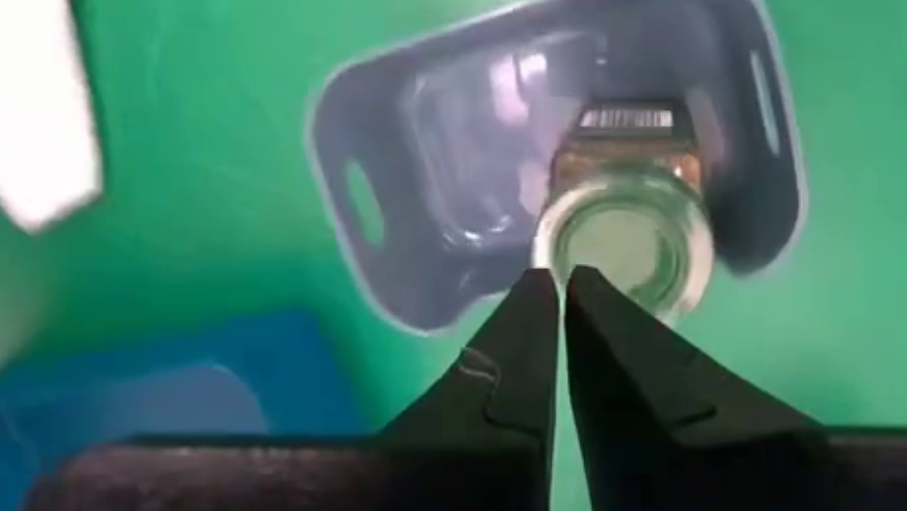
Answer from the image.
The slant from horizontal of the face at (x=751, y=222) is 71°.
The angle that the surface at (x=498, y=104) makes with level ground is 0°.
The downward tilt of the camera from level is 61°.
